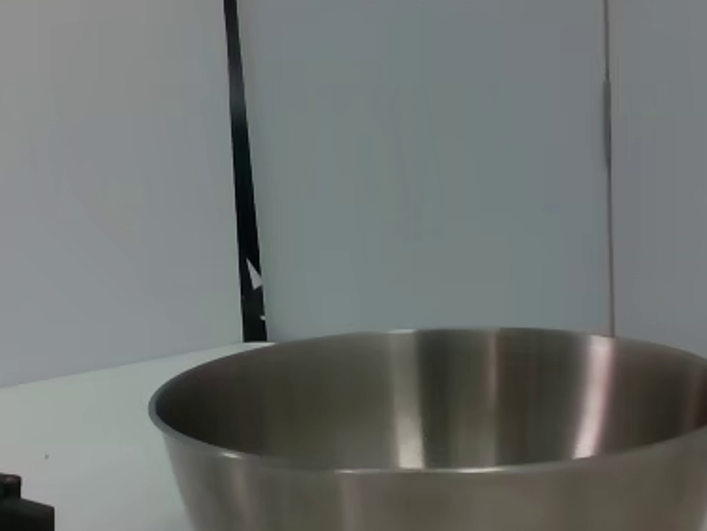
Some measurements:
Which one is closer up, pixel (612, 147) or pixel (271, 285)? Pixel (612, 147), I think.
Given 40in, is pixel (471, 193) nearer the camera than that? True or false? True.
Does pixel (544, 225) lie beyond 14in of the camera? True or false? True.
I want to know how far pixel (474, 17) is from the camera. 29in.
